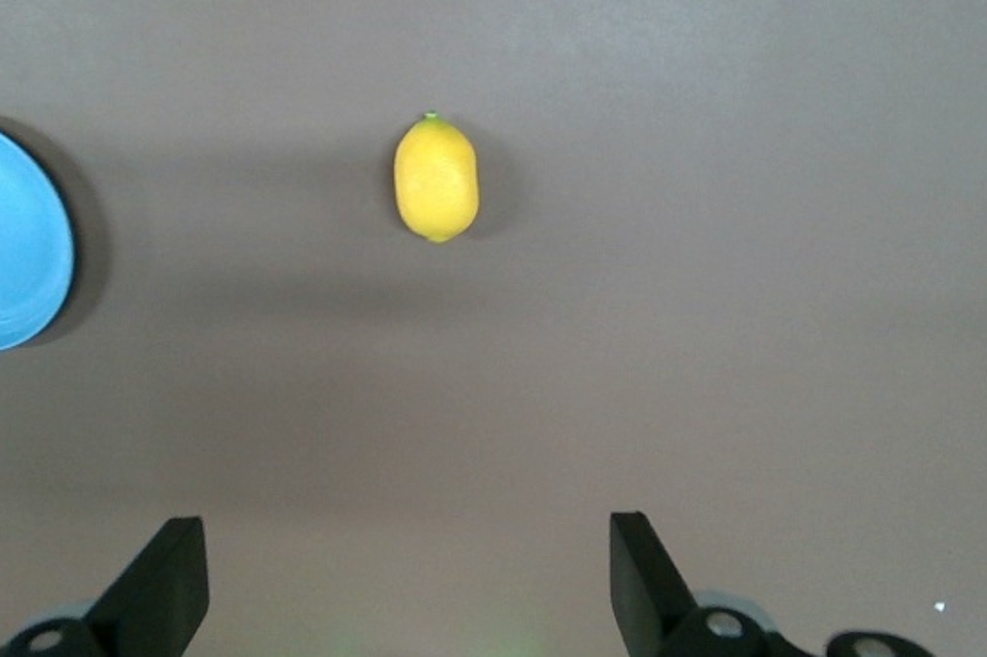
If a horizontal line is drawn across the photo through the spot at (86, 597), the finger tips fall above it.
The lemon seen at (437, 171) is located 0.330 m from the end effector's fingertips.
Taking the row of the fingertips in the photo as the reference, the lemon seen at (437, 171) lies above it.
